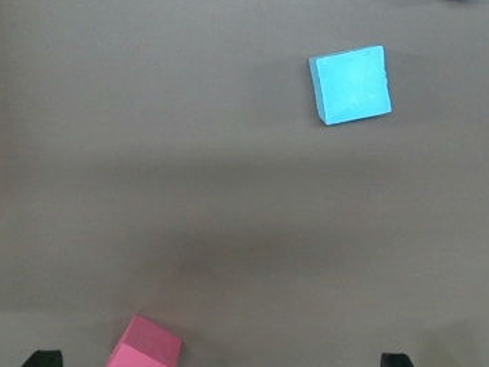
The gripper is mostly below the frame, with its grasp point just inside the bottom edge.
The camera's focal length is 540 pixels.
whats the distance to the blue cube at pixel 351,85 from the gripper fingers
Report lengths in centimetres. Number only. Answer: 34.9
